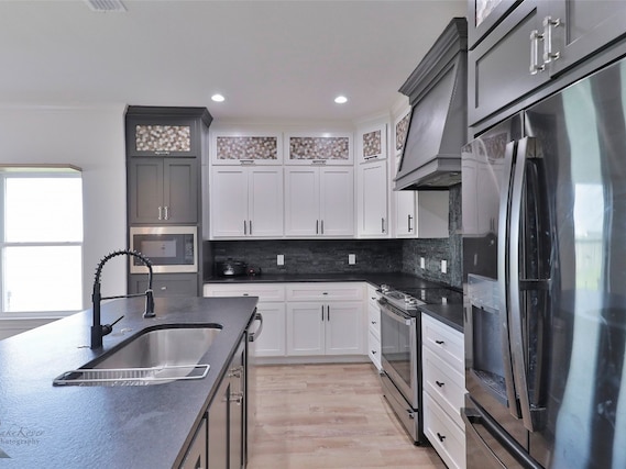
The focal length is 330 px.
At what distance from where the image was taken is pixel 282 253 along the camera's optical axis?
164 inches

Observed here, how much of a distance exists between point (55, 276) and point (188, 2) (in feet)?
10.4

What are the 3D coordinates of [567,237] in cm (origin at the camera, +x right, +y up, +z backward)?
(63, -1, -82)

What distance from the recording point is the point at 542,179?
0.88 meters

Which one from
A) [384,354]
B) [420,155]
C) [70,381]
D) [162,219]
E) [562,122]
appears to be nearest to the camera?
[562,122]

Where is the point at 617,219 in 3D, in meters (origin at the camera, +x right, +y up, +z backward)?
(0.65, 0.03, -0.71)

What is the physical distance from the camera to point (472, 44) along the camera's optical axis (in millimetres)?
1365

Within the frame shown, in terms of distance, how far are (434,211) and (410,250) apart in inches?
36.2

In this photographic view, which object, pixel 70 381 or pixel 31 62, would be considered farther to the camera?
pixel 31 62

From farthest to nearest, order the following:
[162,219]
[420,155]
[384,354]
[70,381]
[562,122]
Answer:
[162,219], [384,354], [420,155], [70,381], [562,122]

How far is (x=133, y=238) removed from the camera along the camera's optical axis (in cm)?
347

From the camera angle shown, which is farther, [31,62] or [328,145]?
[328,145]

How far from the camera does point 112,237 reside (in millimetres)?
3398

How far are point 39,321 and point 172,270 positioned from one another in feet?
4.88

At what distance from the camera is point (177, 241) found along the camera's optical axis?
139 inches

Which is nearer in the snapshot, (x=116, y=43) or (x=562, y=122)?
(x=562, y=122)

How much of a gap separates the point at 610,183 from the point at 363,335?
10.4 feet

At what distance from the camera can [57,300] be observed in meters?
3.50

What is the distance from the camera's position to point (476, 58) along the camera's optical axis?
1326 millimetres

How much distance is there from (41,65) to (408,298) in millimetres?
3414

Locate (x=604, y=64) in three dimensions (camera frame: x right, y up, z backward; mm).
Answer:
(684, 401, -783)

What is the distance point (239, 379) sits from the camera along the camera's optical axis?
159 centimetres

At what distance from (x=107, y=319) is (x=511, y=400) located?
1.89m
